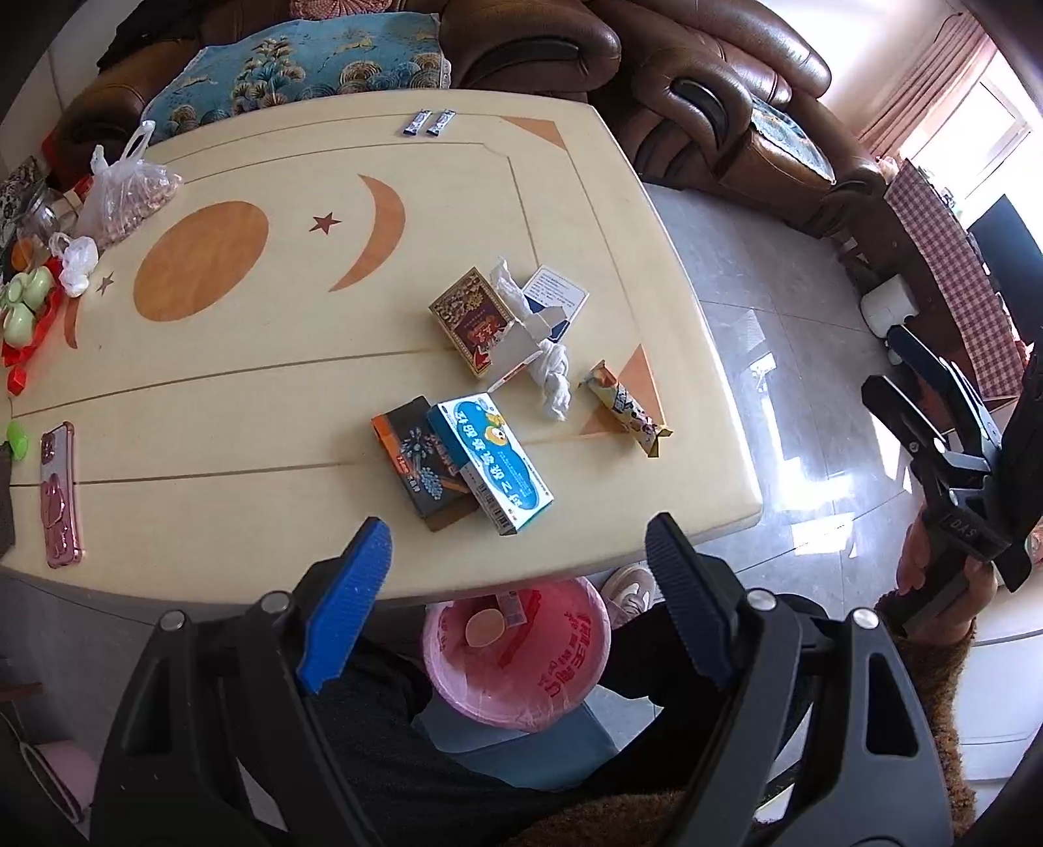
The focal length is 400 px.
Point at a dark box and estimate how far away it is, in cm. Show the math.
Location: (440, 495)
Opposite edges: (397, 408), (453, 522)
Size in the image = √((453 - 397)² + (522 - 408)²) = 127 px
Actual size ≈ 10.5 cm
Distance from the camera = focal length × actual size / size in the image = 400 × 10.5 / 127 = 33.1 cm
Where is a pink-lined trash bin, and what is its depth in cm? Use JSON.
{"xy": [538, 672], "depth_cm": 57.4}
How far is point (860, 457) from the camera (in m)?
1.13
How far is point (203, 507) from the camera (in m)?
0.27
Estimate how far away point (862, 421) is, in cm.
119.7
